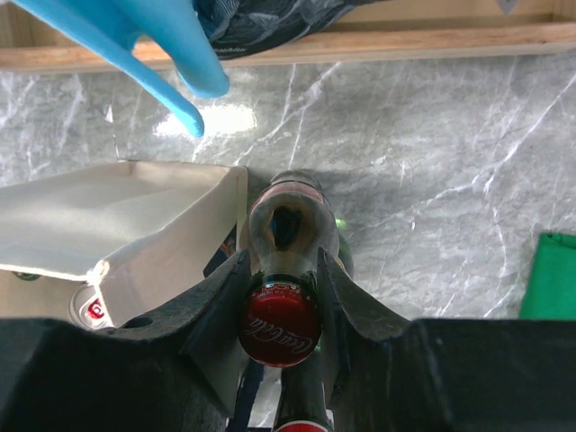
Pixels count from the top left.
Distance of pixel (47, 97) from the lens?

roughly 15.6 inches

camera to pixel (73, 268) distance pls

roughly 6.1 inches

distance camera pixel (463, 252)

roughly 16.0 inches

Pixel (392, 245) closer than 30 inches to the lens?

yes

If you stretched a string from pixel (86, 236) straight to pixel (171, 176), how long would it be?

roughly 7.1 inches

